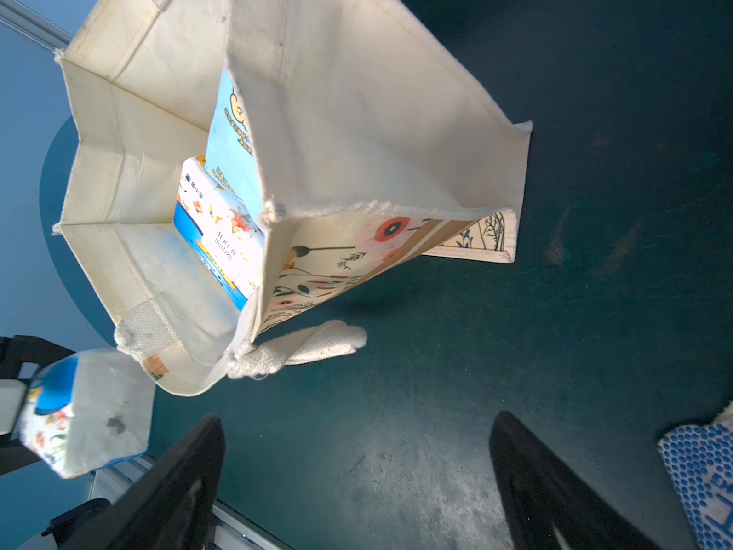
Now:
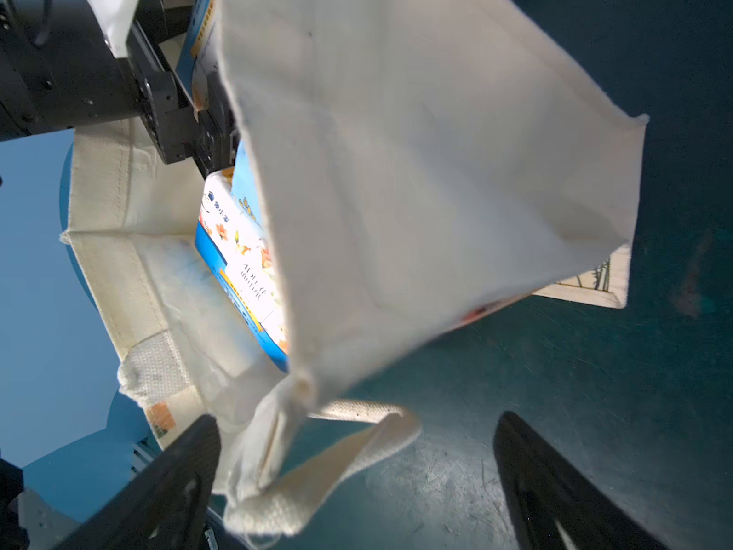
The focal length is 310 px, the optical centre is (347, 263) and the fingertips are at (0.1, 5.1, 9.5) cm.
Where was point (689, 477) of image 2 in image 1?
[553, 382]
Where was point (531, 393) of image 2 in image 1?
[448, 334]
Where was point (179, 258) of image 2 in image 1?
[157, 241]
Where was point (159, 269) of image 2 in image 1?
[140, 251]
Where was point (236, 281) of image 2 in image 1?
[211, 248]
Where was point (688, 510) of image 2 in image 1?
[552, 407]
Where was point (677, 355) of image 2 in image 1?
[548, 293]
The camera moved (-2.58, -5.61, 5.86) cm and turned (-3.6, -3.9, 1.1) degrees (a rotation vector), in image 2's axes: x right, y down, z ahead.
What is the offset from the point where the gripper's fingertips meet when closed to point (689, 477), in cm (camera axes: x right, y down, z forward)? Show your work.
Same point in image 1: (553, 382)
Lens distortion: small
With the camera's turn undone = (553, 382) rotated by (3.6, 3.9, -1.1) degrees = (582, 361)
Parallax in y = 361 - 477 = -116 px
Pixels from centre = 361 - 263 = 98 px
Depth = (focal length * move down - pixels from centre * move ahead) / parallax = (310 * (-5.61) - 98 * 5.86) / (-116) = (-1739.1 - 574.28) / (-116) = -2313.38 / (-116) = 19.9 cm
Right of the camera ≈ 22.0 cm
Down from the camera ≈ 12.9 cm
From the fingertips = (right, down, depth) - fingertips = (22.0, 12.9, 19.9) - (0.1, 5.1, 9.5) = (21.9, 7.8, 10.4) cm
Would the fingertips close on that exact spot? no
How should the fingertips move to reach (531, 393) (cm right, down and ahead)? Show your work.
Same point in image 1: (448, 334)
Lens distortion: small
With the camera's turn undone = (448, 334) rotated by (3.6, 3.9, -1.1) degrees = (472, 313)
Parallax in y = 313 - 393 = -80 px
Pixels from centre = 313 - 263 = 50 px
Depth = (focal length * move down - pixels from centre * move ahead) / parallax = (310 * (-5.61) - 50 * 5.86) / (-80) = (-1739.1 - 293) / (-80) = -2032.1 / (-80) = 25.4 cm
Right of the camera ≈ 15.1 cm
Down from the camera ≈ 9.9 cm
From the fingertips = (right, down, depth) - fingertips = (15.1, 9.9, 25.4) - (0.1, 5.1, 9.5) = (15.0, 4.8, 15.9) cm
Would the fingertips close on that exact spot? no
